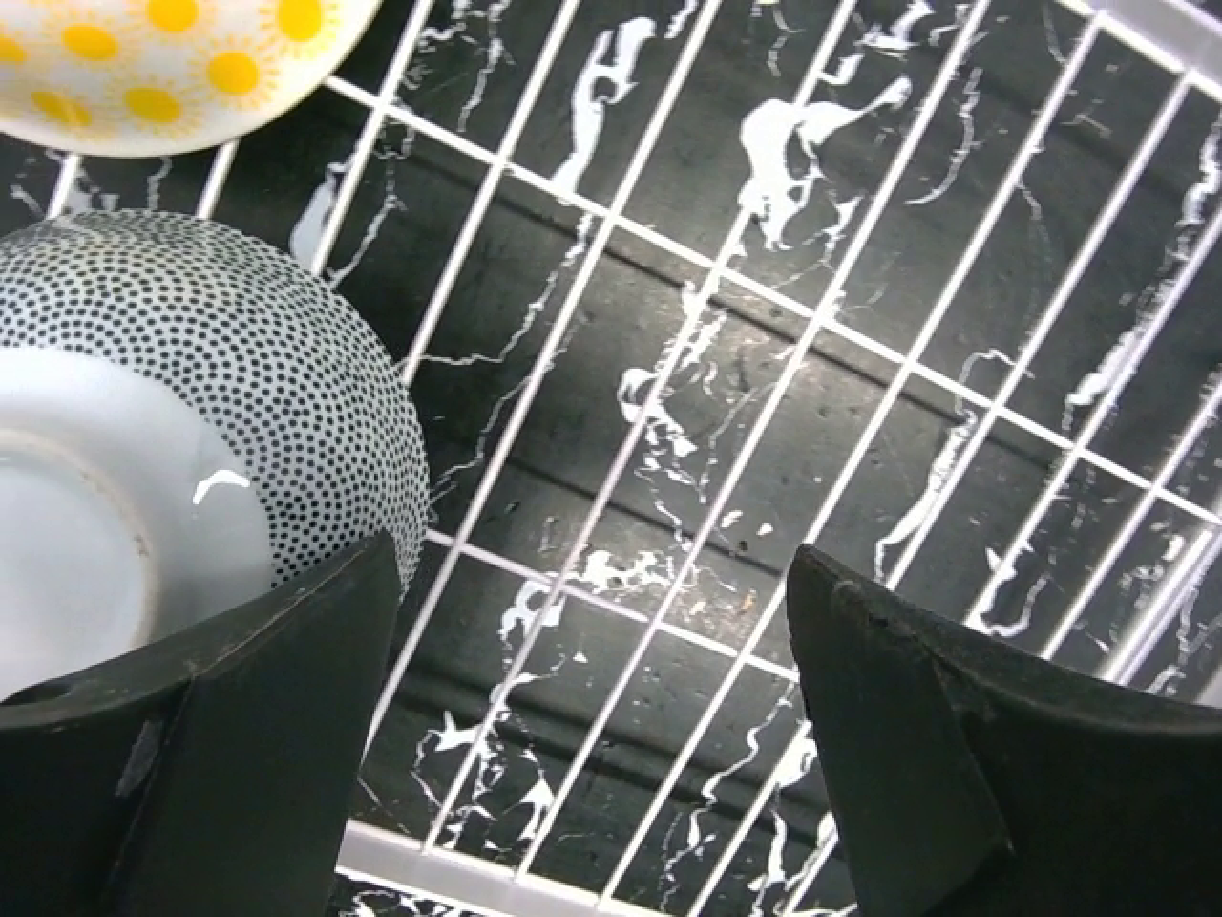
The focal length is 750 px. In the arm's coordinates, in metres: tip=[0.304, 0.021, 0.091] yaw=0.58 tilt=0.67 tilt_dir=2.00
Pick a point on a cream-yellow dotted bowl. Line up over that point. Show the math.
Cream-yellow dotted bowl: at (104, 77)
Spot straight below the gripper: (563, 474)
Gap right in the image ≈ -0.084 m
Gap up in the image ≈ 0.089 m
Image right, in the arm's axes = (cos(yaw), sin(yaw)) = (cos(0.58), sin(0.58)) = (0.836, 0.548)
Image up, in the arm's axes = (-sin(yaw), cos(yaw)) = (-0.548, 0.836)
Move = gap right × image right + gap up × image up = -0.084 × (0.836, 0.548) + 0.089 × (-0.548, 0.836) = (-0.119, 0.028) m
Target = tip + move = (0.304, 0.021) + (-0.119, 0.028) = (0.185, 0.049) m
Length of the move = √((-0.119)² + 0.028²) = 0.122 m
Lined up to begin with (within 0.02 m)? 0.122 ≥ 0.02, so no
